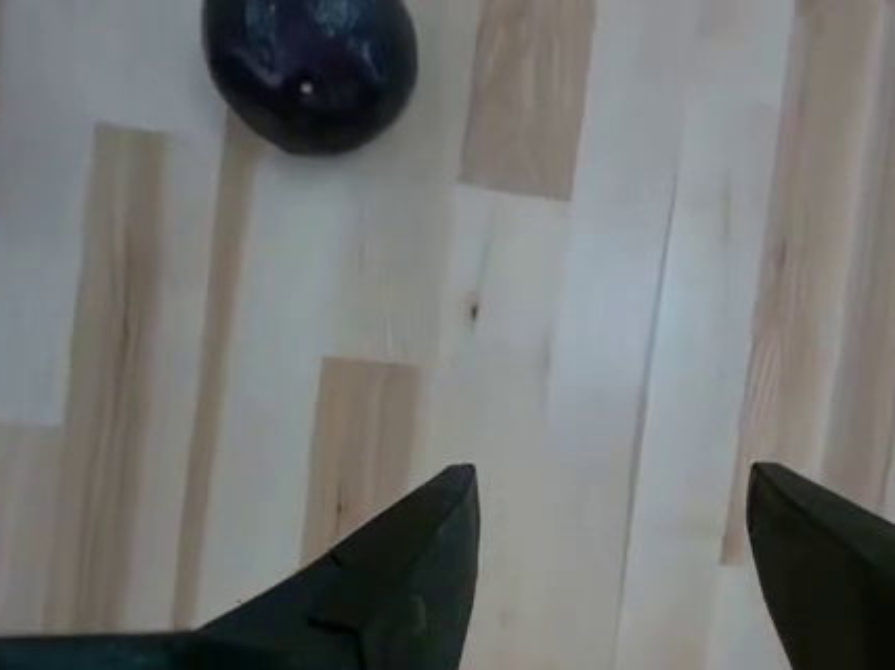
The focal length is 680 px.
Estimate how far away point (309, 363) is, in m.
0.261
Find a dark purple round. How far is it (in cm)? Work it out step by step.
Pixel: (313, 59)
Endpoints: (212, 77), (416, 77)
Size in the image = 416 - 212 = 204 px
True size: about 6.3 cm
Distance = focal length * true size / size in the image = 680 * 6.3 / 204 = 21.0 cm
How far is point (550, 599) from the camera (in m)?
0.285
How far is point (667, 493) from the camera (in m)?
0.293
